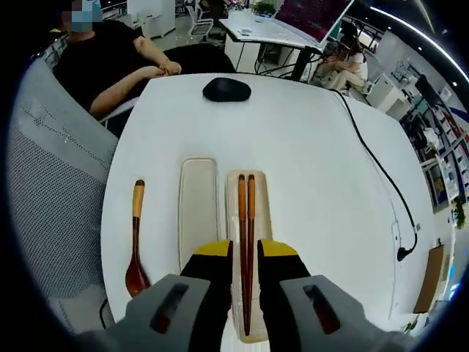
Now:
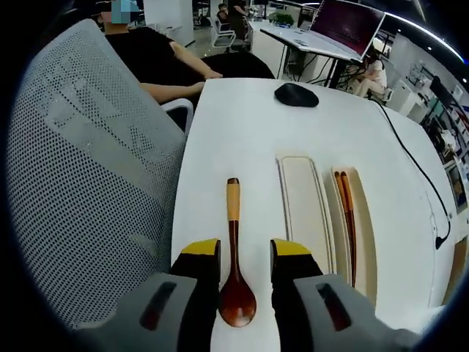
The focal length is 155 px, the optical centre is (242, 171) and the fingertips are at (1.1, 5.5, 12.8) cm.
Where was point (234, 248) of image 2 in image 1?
[135, 240]
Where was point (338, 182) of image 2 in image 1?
[241, 187]
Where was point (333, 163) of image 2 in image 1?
[245, 165]
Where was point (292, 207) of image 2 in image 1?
[184, 209]
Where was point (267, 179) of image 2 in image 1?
[167, 181]
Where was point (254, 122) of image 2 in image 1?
[172, 123]
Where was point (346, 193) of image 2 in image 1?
[250, 199]
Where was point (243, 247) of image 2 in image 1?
[142, 240]
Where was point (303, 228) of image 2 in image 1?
[192, 230]
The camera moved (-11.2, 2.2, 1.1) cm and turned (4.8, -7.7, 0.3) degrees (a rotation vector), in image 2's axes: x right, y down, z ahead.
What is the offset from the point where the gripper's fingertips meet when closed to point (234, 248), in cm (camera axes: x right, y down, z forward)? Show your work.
Same point in image 1: (135, 240)
Lens distortion: too large to triangulate
Depth ≈ 15.3 cm
Right of the camera ≈ -0.9 cm
Down from the camera ≈ 8.4 cm
Offset = (right, down, depth) - fingertips = (-0.9, 8.4, 15.3) - (1.1, 5.5, 12.8) = (-2.0, 2.9, 2.5) cm
Between the fingers? no
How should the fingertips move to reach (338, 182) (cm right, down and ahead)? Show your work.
Same point in image 1: (241, 187)
Lens distortion: too large to triangulate
Depth ≈ 19.2 cm
Right of the camera ≈ 13.9 cm
Down from the camera ≈ 1.7 cm
Offset = (right, down, depth) - fingertips = (13.9, 1.7, 19.2) - (1.1, 5.5, 12.8) = (12.8, -3.8, 6.4) cm
Between the fingers? no
